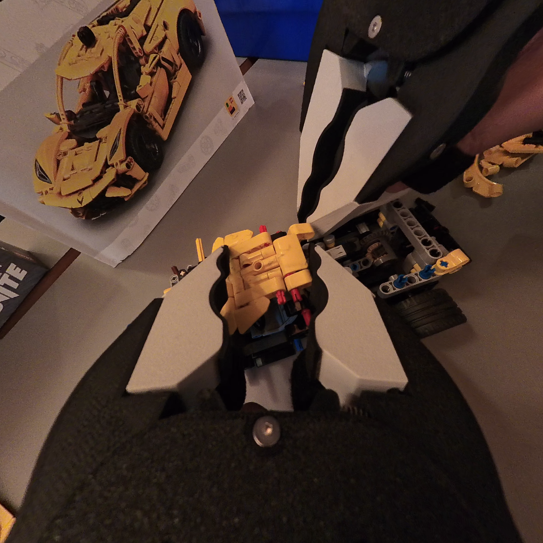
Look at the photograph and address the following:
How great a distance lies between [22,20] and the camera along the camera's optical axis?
140 millimetres

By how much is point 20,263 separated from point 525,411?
0.439 metres

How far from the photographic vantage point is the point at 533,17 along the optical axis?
0.182 ft

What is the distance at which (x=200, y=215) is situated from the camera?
253 mm

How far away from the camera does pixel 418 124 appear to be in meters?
0.082

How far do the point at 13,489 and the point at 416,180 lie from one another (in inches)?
14.32

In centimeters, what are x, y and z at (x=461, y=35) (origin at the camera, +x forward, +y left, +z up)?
(6.4, -5.3, 6.7)

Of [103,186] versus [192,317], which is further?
[103,186]

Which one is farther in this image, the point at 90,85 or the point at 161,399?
the point at 90,85

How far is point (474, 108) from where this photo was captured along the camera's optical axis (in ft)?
0.235

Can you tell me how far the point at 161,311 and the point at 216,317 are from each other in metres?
0.021

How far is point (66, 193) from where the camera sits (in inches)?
7.40

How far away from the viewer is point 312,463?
45 millimetres

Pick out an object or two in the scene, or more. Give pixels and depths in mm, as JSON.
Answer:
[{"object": "partly built brick car chassis", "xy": [414, 233], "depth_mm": 144}, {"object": "dark box", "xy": [12, 278], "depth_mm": 244}, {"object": "blue bin", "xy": [265, 25], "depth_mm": 294}, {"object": "black wheel", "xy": [429, 311], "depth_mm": 130}, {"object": "yellow brick sub-assembly", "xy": [265, 269], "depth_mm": 137}]

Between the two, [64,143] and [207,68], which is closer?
[64,143]

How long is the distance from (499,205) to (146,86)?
31.5 cm

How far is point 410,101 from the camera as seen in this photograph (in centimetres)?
8.2

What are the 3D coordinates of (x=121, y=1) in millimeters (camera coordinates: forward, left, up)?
(173, 113, 203)
